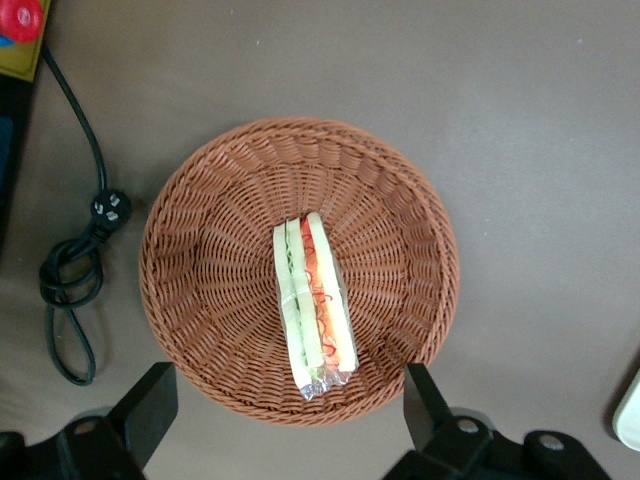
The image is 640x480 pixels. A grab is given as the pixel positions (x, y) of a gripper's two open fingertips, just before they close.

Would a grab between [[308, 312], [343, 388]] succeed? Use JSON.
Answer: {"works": false, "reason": "slips"}

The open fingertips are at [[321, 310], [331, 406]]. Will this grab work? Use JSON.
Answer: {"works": false, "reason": "slips"}

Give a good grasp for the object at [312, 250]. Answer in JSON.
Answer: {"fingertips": [[266, 309], [352, 277]]}

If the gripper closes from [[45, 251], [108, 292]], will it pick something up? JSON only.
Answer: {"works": true}

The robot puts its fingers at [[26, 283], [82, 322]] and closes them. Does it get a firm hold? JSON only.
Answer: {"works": false, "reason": "slips"}

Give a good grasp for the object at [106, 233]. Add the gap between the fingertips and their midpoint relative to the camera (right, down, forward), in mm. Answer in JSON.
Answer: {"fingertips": [[59, 229], [110, 255]], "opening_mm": 57, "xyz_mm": [-248, -3, 402]}

